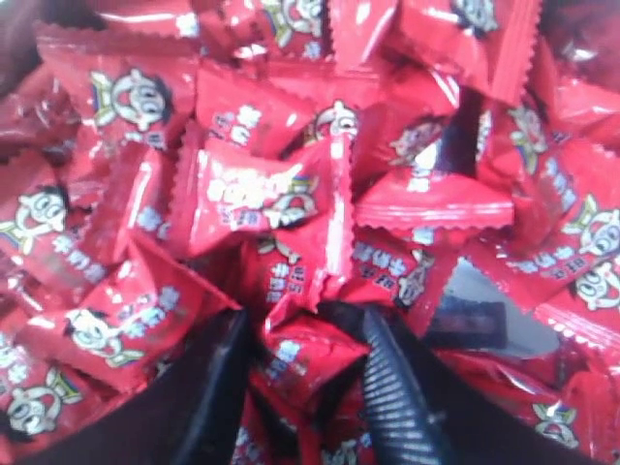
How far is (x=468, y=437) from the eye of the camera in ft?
0.216

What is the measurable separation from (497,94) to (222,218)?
6.2 cm

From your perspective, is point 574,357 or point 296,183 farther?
point 574,357

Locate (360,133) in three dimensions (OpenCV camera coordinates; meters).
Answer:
(0.011, -0.016, 0.097)

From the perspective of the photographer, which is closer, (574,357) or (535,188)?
(535,188)

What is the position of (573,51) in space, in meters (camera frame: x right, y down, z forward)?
(0.061, -0.037, 0.111)

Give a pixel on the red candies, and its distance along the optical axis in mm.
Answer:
[263,199], 102 mm

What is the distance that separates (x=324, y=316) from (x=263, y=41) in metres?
0.065

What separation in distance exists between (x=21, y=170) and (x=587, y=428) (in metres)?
0.152

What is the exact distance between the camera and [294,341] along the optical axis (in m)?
0.109

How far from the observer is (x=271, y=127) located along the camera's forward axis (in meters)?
0.108

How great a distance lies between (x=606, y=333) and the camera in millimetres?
118

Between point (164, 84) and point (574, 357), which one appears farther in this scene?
point (574, 357)

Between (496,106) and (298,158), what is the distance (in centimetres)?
4.1

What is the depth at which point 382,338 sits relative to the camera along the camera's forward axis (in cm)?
9.9

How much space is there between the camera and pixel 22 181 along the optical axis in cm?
11.4

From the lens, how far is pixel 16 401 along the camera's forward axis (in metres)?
0.109

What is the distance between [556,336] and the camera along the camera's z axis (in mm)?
131
